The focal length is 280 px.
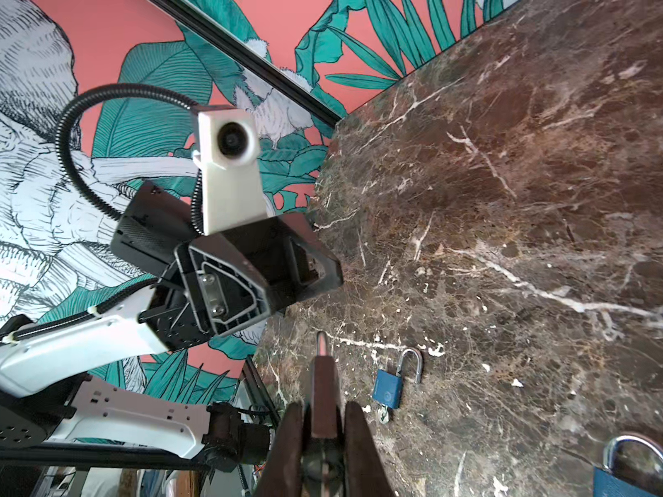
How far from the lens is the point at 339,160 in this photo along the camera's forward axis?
0.745 meters

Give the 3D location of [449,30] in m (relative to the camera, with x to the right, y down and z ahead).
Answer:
(0.209, -0.363, 0.520)

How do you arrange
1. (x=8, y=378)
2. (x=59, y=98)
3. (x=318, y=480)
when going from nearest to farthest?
(x=318, y=480)
(x=8, y=378)
(x=59, y=98)

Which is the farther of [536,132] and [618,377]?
[536,132]

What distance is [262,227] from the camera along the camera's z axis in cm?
20.7

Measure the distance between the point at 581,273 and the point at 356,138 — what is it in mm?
555

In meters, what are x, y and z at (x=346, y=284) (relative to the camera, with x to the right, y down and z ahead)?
(0.026, 0.065, 0.520)

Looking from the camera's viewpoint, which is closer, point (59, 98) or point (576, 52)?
point (576, 52)

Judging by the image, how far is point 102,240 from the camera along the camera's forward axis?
2.082ft

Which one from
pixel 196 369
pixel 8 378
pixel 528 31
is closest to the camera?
pixel 8 378

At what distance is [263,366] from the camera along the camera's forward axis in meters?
0.700

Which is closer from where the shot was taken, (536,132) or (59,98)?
(536,132)

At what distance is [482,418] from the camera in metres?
0.258

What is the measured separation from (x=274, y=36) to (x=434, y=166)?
1.727ft

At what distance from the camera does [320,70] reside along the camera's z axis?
725 millimetres

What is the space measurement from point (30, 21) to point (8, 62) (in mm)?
93

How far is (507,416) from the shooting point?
244 mm

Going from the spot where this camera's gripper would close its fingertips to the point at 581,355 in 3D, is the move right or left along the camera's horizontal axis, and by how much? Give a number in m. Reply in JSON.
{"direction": "right", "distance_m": 0.197}

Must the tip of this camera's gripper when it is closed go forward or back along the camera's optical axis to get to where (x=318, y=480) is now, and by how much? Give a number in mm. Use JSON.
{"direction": "back", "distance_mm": 23}

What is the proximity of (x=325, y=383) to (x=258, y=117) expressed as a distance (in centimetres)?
83.2

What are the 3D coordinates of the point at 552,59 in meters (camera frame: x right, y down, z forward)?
(0.248, -0.200, 0.333)

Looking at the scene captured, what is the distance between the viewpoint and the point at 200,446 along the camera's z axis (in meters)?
0.420

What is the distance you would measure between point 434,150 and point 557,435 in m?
0.361

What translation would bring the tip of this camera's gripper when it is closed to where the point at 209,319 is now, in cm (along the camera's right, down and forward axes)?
(-8.5, -0.4, 10.7)

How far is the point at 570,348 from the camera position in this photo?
0.228 meters

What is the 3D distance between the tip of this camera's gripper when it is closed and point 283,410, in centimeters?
52.8

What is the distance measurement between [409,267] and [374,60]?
480 mm
